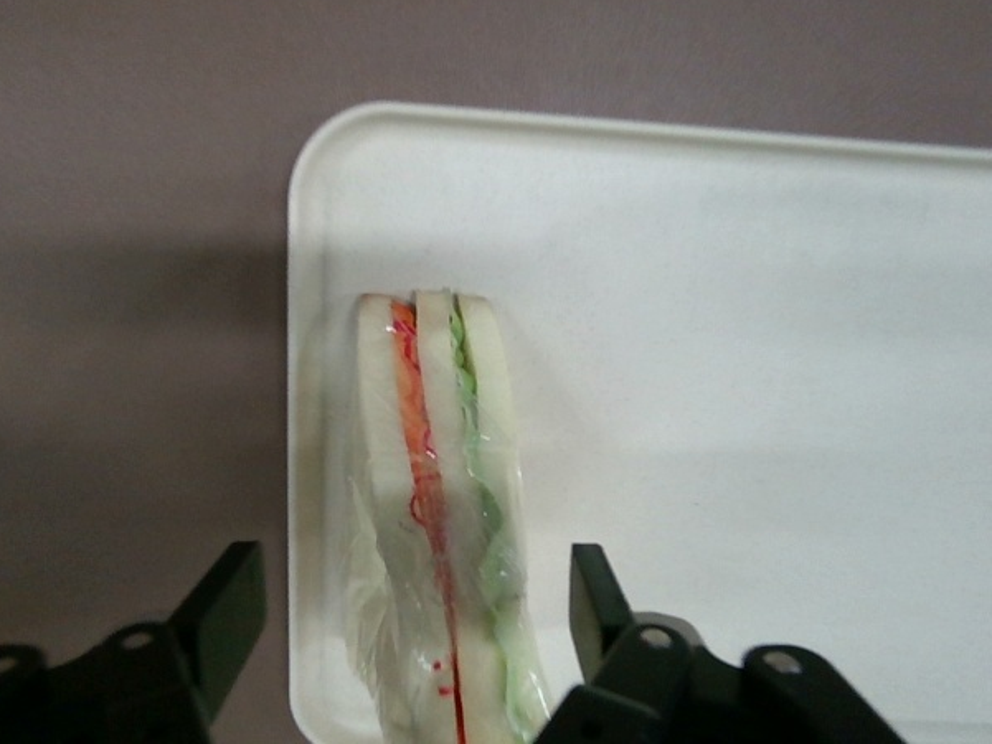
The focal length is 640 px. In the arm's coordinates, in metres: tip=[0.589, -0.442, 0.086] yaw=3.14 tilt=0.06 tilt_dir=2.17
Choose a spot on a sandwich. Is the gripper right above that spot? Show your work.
Sandwich: pixel (439, 512)
Going straight down, the gripper lands at: (422, 526)
Error right in the picture ≈ 0.005 m
Error up in the picture ≈ 0.003 m
Picture right, in the arm's axes = (cos(yaw), sin(yaw)) = (cos(3.14), sin(3.14)) = (-1.000, 0.002)
Picture up, in the arm's axes = (-sin(yaw), cos(yaw)) = (-0.002, -1.000)
Move = error right · picture right + error up · picture up = 0.005 · (-1.000, 0.002) + 0.003 · (-0.002, -1.000) = (-0.005, -0.003) m
Goal = tip + move = (0.589, -0.442) + (-0.005, -0.003) = (0.584, -0.445) m
Length of the move = √((-0.005)² + (-0.003)²) = 0.006 m
Lined up (within 0.02 m)? 0.006 < 0.02, so yes
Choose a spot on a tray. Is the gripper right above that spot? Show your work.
Tray: pixel (728, 365)
Going straight down, the gripper lands at: (422, 526)
Error right in the picture ≈ 0.119 m
Error up in the picture ≈ 0.028 m
Picture right, in the arm's axes = (cos(yaw), sin(yaw)) = (cos(3.14), sin(3.14)) = (-1.000, 0.002)
Picture up, in the arm's axes = (-sin(yaw), cos(yaw)) = (-0.002, -1.000)
Move = error right · picture right + error up · picture up = 0.119 · (-1.000, 0.002) + 0.028 · (-0.002, -1.000) = (-0.119, -0.028) m
Goal = tip + move = (0.589, -0.442) + (-0.119, -0.028) = (0.470, -0.470) m
Length of the move = √((-0.119)² + (-0.028)²) = 0.122 m
Lined up (within 0.02 m)? 0.122 ≥ 0.02, so no
